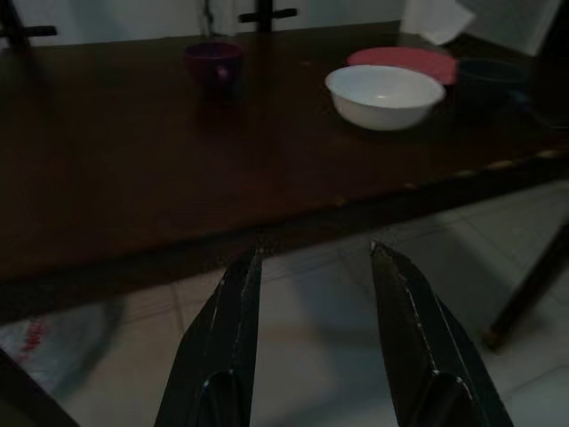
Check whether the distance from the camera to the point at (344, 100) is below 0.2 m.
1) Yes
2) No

2

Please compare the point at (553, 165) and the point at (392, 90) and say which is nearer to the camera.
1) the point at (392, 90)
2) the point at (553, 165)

2

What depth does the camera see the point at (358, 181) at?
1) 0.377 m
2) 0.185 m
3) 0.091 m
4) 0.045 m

1

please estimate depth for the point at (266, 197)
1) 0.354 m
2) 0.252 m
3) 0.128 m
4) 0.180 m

1

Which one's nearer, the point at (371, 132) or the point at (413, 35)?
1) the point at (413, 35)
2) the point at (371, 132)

2

